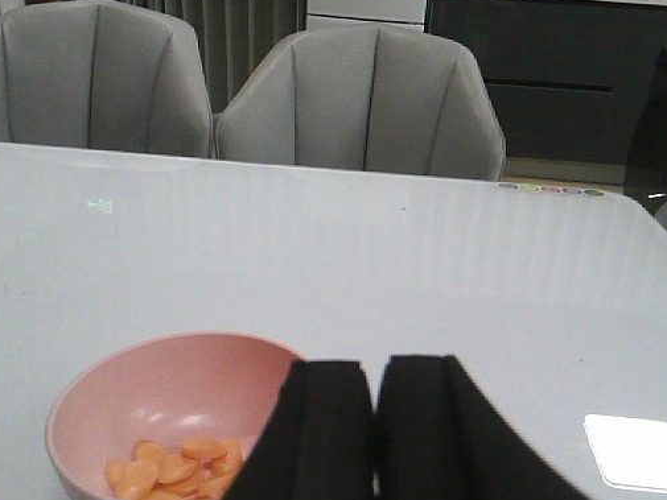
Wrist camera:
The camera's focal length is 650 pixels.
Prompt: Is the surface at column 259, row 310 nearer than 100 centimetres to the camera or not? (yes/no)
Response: yes

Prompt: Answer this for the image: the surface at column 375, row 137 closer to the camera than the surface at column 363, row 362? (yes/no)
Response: no

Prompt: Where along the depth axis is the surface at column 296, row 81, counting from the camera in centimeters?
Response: 112.6

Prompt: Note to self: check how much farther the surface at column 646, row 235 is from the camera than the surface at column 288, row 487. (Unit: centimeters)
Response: 63.3

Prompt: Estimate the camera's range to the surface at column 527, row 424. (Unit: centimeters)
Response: 41.3

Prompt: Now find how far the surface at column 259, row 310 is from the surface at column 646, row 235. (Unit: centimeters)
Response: 45.1

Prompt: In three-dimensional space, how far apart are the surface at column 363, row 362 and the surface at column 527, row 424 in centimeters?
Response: 11.9

